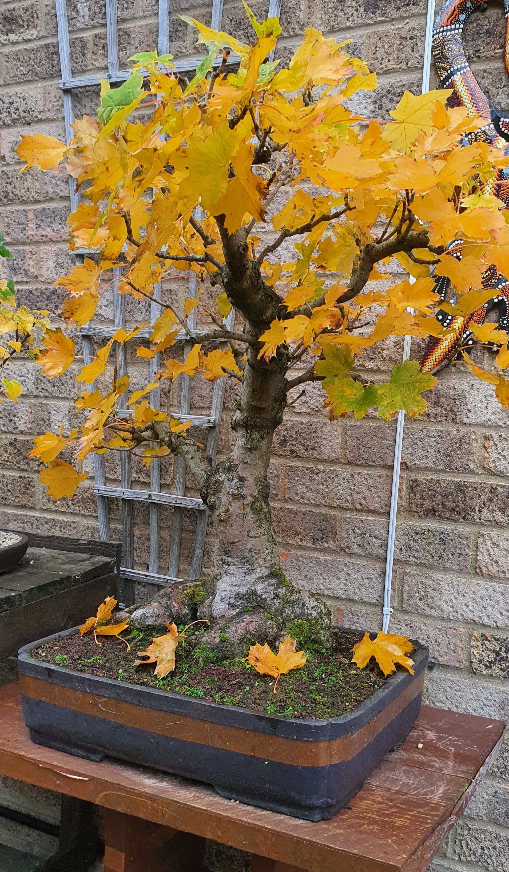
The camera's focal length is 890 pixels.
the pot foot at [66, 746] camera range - 116 cm
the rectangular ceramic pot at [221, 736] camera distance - 104 cm
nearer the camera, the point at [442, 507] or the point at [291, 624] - The point at [291, 624]
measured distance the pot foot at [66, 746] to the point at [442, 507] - 71 cm
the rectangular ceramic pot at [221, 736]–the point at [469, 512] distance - 63 cm
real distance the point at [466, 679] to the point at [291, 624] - 42 cm
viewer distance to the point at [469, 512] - 147 cm
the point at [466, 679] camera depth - 147 cm
